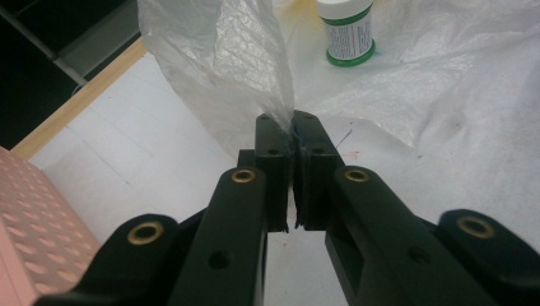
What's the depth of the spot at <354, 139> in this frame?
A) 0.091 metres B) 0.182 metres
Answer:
B
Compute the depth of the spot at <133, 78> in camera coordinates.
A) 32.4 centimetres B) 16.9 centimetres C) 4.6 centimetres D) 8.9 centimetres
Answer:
A
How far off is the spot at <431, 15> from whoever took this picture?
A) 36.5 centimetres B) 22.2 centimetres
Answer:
B
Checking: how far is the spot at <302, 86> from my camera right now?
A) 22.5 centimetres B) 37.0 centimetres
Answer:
A
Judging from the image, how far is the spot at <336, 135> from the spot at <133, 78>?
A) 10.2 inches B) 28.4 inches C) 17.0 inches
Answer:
A
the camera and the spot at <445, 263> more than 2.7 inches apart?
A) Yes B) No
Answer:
B
